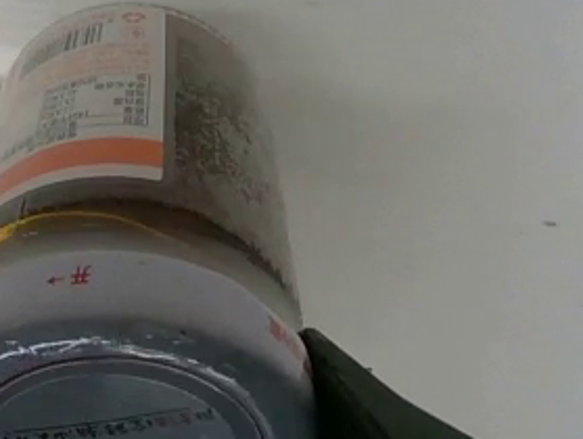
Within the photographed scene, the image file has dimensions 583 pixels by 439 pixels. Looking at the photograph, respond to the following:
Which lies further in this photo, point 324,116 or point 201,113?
point 324,116

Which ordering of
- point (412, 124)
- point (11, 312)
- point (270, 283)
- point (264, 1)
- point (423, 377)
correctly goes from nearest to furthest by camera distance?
1. point (11, 312)
2. point (270, 283)
3. point (264, 1)
4. point (412, 124)
5. point (423, 377)

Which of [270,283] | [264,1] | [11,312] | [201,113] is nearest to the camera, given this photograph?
[11,312]

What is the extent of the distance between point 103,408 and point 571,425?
0.947 ft

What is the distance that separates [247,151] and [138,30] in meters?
0.038

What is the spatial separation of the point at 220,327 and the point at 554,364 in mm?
261

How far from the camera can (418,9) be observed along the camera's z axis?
0.271m

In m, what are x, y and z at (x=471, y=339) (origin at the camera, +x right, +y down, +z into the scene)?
(0.068, 0.047, 0.331)

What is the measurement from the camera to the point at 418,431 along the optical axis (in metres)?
0.099

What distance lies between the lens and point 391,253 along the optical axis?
310 mm

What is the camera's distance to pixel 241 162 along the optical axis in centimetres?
14.4

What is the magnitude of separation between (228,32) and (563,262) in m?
0.151

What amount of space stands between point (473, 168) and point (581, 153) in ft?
0.120

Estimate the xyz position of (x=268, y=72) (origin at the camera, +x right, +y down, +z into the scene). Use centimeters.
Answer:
(-0.8, -4.8, 27.3)

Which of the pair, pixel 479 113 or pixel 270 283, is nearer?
pixel 270 283

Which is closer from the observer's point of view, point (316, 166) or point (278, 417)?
point (278, 417)

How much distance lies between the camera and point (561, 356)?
0.339 meters

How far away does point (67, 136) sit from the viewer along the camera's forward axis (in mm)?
134

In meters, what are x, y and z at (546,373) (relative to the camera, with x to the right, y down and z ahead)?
(0.099, 0.061, 0.342)

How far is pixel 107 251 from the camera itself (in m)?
0.111

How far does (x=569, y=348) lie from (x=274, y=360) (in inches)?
9.90

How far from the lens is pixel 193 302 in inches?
4.27

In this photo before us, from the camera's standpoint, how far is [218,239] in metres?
0.122
